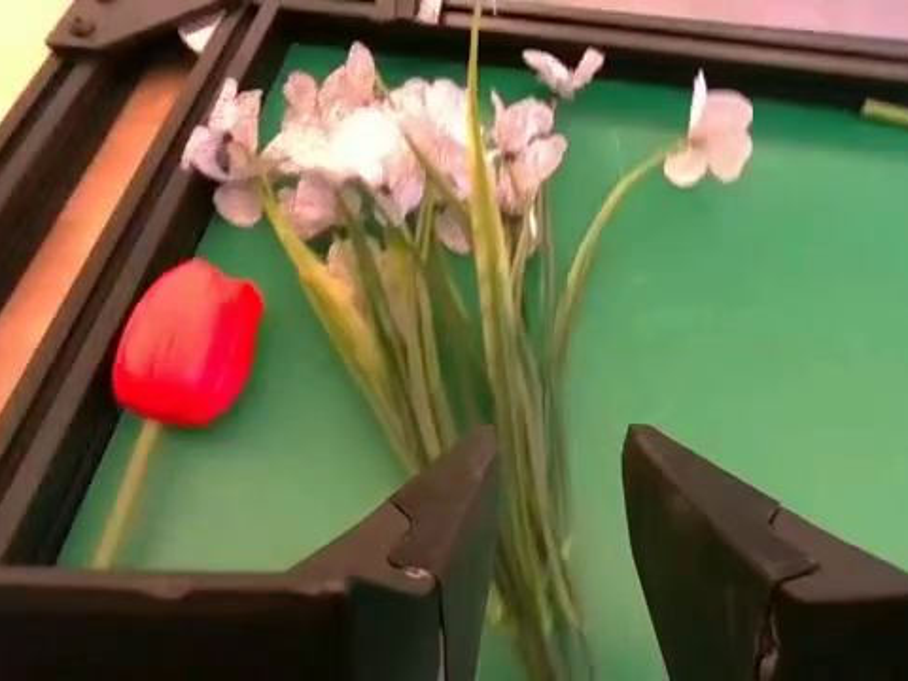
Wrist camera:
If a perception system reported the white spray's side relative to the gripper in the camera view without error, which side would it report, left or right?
Left

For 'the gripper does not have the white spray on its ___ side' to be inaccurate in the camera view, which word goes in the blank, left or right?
Left

